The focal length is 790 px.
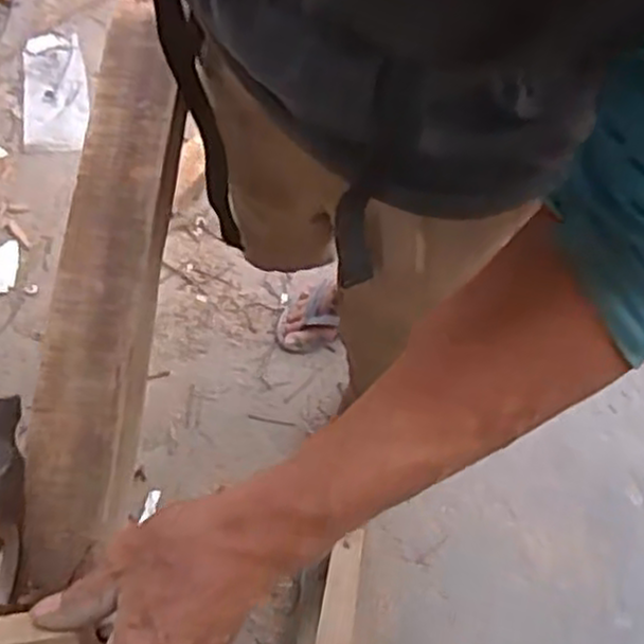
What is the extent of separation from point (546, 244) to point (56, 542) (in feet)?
1.022

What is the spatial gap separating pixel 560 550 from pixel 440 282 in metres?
0.774

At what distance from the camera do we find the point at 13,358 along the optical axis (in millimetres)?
1333

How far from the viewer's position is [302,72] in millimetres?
450

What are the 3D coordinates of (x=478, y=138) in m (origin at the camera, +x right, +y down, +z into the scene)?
(0.089, -0.101, 0.474)

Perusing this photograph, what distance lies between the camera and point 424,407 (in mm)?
351

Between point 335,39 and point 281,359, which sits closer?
point 335,39

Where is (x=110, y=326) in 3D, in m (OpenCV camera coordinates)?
(-0.133, 0.006, 0.503)

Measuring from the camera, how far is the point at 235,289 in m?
1.401

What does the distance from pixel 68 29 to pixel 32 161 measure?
1.001 feet

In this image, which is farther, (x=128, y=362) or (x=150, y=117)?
(x=150, y=117)

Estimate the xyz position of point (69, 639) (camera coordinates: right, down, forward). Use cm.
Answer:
(-13.1, 16.4, 38.6)

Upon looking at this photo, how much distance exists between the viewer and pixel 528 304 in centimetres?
34.5

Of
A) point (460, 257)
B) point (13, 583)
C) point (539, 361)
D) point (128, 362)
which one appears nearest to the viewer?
point (539, 361)

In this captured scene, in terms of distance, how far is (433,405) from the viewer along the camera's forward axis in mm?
350

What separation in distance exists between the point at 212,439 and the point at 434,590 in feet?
1.412

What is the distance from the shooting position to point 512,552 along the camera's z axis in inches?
46.50

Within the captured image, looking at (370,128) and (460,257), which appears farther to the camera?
(460,257)

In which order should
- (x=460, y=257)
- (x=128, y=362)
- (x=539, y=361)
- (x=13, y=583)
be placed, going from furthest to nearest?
(x=460, y=257)
(x=128, y=362)
(x=13, y=583)
(x=539, y=361)

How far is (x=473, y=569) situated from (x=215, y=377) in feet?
1.727

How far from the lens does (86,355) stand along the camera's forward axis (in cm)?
49.4

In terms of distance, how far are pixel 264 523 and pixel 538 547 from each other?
943mm

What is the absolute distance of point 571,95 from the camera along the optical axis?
44.6 cm
